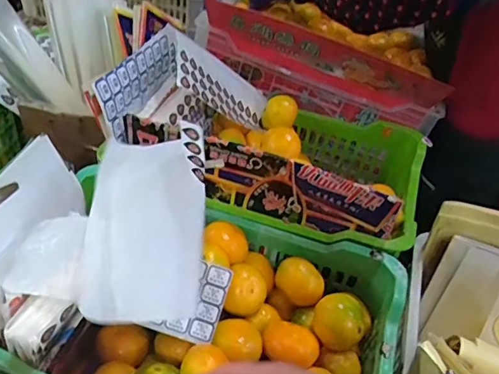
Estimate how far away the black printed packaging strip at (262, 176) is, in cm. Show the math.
Opposite edges: (126, 136), (399, 215)
True span ≈ 38.2 cm
Span in the image = sqrt((399 - 126)^2 + (215 - 136)^2) = 284 px
Focal length ≈ 480 px
Depth = focal length * true span / span in the image = 480 * 38.2 / 284 = 64.6 cm
